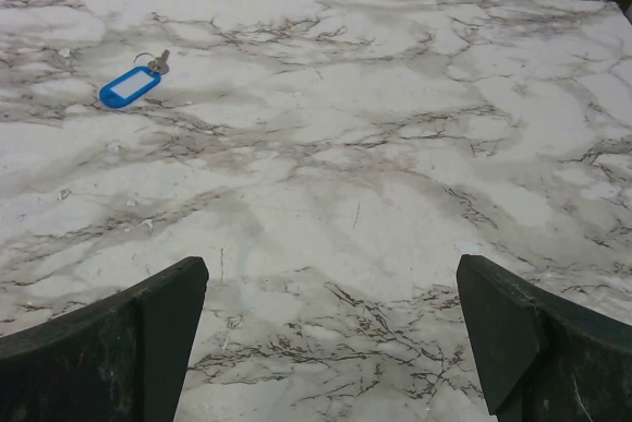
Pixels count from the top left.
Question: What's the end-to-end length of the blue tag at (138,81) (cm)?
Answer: 4.4

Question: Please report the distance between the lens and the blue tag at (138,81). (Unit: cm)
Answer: 31.8

